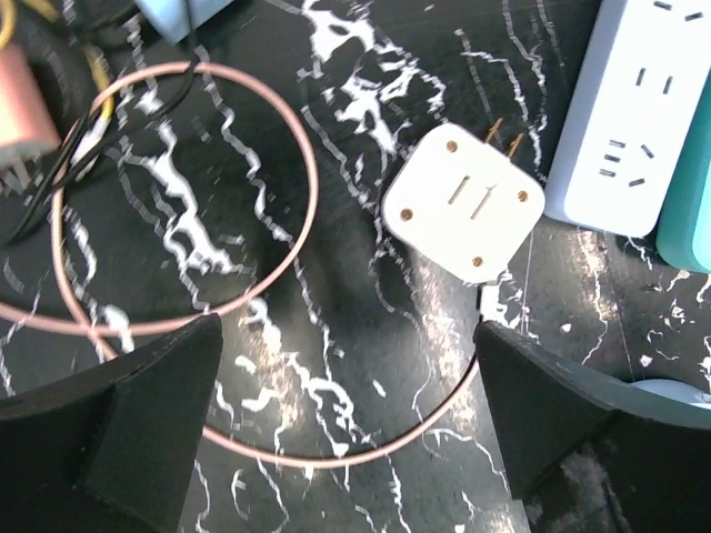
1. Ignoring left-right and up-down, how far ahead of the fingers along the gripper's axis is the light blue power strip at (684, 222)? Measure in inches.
2.4 inches
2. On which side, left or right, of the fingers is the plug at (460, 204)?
right
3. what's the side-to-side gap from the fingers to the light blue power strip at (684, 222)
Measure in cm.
right by 15.0 centimeters
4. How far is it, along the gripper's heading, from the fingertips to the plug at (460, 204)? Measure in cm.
6.8 centimeters
